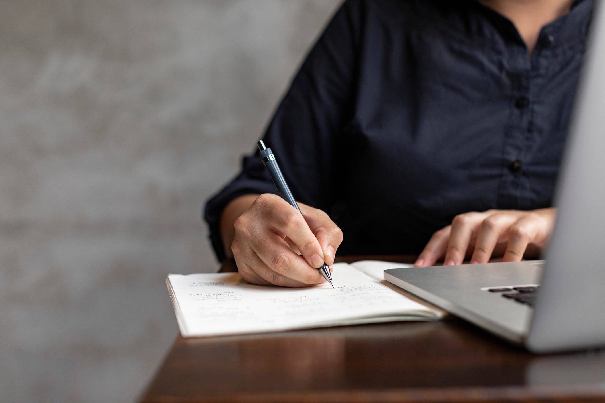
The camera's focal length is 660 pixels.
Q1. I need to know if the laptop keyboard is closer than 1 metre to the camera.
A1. yep

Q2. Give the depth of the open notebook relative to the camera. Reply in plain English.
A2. The z-distance from the camera to the open notebook is 0.561 metres.

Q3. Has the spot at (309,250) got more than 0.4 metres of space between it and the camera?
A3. yep

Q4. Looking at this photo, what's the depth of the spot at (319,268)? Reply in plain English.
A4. Seen from the camera, the spot at (319,268) lies at a depth of 0.617 metres.

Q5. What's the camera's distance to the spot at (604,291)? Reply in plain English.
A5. The distance from the camera to the spot at (604,291) is 0.416 metres.

